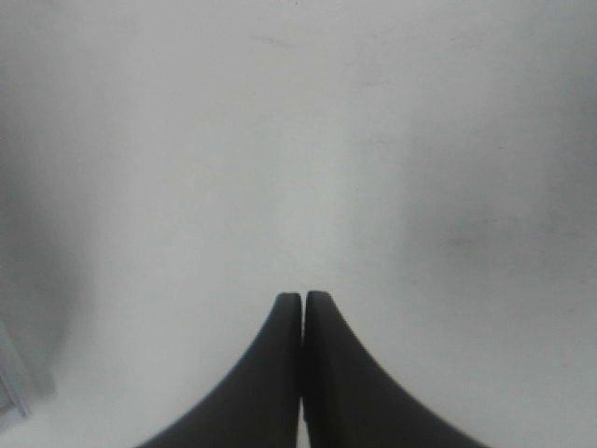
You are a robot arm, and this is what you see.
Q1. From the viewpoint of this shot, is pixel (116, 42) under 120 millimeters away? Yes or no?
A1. no

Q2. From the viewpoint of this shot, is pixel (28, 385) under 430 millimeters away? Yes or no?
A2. yes

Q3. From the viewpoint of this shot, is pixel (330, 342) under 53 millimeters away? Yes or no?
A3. no

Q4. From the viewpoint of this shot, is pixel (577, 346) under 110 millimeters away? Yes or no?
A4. no

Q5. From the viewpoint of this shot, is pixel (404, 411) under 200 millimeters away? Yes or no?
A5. yes

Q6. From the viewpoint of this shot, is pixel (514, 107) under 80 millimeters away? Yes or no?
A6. no

